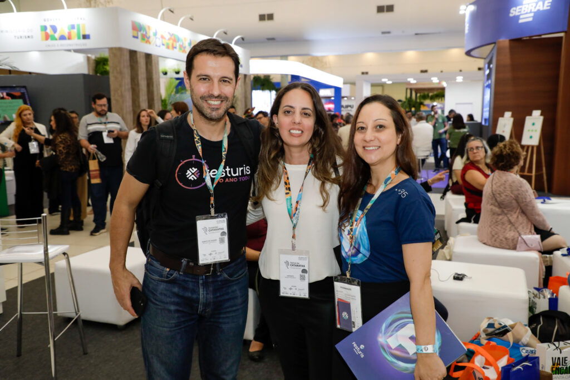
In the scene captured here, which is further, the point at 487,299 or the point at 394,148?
the point at 487,299

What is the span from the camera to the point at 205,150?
5.09ft

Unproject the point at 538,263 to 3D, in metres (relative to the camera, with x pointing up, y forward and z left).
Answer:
(-0.54, 3.26, -1.86)

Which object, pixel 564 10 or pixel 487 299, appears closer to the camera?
pixel 487 299

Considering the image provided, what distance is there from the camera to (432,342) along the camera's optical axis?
4.50 ft

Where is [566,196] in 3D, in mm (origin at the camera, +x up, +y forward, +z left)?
(-119, 7883, -4992)

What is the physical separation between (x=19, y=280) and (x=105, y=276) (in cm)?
53

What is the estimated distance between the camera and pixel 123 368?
8.57 feet

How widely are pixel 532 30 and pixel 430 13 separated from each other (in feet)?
15.1

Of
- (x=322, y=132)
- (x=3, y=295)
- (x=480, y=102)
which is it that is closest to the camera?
(x=322, y=132)

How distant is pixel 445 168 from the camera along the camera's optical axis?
526 inches

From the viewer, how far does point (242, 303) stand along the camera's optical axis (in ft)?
5.51

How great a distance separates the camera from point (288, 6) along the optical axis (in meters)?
12.0

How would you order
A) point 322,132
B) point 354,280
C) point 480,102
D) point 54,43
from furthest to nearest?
point 480,102
point 54,43
point 322,132
point 354,280

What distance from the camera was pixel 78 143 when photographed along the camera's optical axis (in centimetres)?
569

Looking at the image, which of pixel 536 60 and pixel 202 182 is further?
pixel 536 60

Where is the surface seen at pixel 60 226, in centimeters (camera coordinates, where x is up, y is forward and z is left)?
(-47, 580, 293)

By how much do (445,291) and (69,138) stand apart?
4.95 meters

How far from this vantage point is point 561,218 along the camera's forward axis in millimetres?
4355

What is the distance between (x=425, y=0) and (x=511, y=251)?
9.55 meters

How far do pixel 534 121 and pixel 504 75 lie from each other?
4.12ft

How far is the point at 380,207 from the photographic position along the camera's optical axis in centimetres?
146

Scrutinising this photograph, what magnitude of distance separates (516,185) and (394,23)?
1117 centimetres
